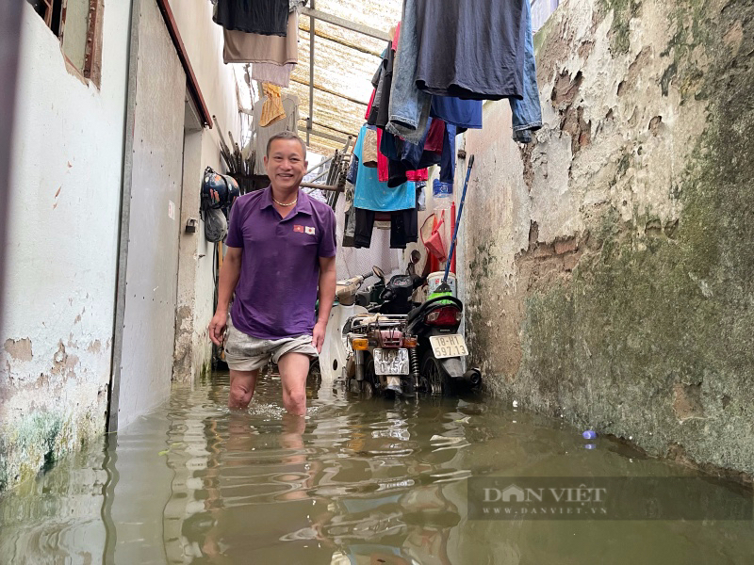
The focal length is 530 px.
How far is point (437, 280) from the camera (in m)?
5.906
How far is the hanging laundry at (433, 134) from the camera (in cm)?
475.0
